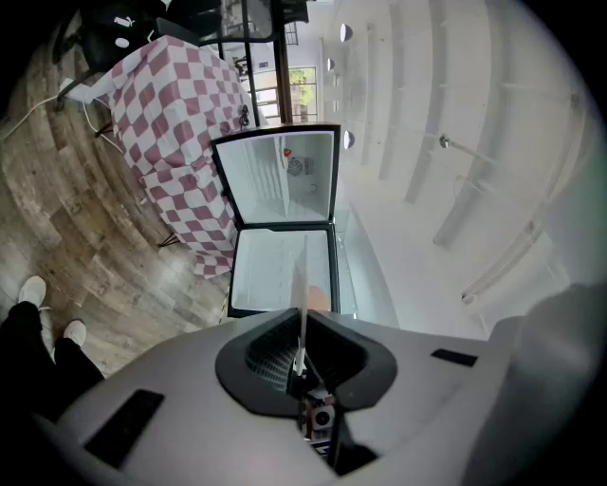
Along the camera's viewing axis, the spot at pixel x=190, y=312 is one thousand eighty-two millimetres out.
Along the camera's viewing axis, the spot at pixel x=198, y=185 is four hundred forty millimetres out.
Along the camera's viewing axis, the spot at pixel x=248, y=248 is six hundred sixteen millimetres out.
